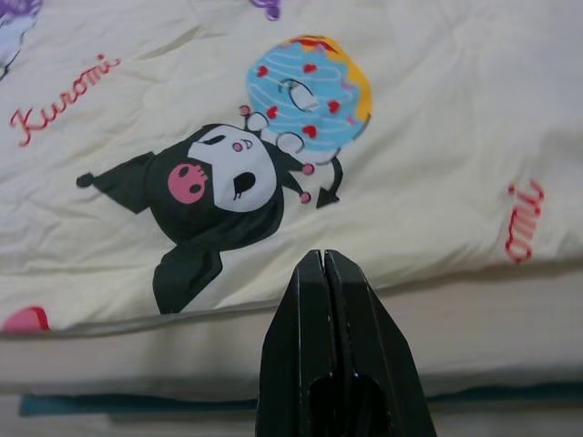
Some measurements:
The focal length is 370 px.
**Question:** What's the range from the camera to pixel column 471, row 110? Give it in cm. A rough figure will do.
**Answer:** 33 centimeters

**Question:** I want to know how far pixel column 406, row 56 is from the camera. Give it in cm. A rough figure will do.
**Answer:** 36 centimeters

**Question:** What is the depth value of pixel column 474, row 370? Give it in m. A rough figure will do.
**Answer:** 0.32 meters

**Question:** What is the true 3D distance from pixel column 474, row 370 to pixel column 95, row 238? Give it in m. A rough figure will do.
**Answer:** 0.37 meters

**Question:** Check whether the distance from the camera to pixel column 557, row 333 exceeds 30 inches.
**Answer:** No

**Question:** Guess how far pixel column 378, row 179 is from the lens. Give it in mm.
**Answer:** 329 millimeters

